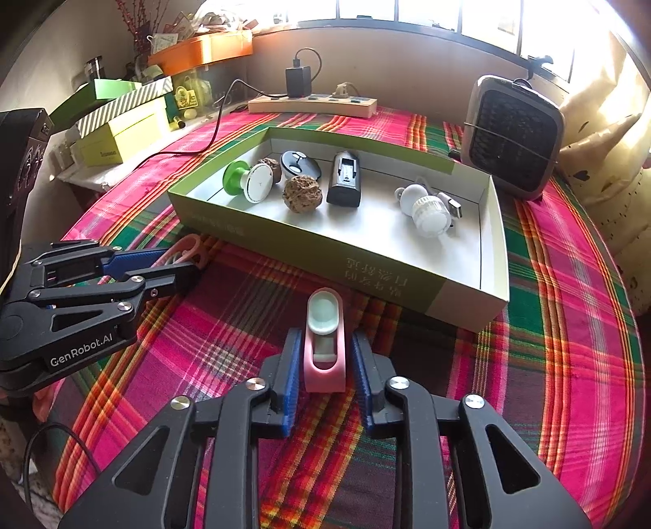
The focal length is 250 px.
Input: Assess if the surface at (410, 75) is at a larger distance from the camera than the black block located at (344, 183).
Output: yes
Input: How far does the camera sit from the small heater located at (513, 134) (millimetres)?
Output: I'd say 178 mm.
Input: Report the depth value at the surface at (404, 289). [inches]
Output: Around 5 in.
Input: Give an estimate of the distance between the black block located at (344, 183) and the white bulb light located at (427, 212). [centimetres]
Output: About 7 cm, straight-line.
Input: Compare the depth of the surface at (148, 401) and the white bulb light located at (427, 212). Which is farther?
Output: The white bulb light located at (427, 212), it's more distant.
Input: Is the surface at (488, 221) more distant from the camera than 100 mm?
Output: yes
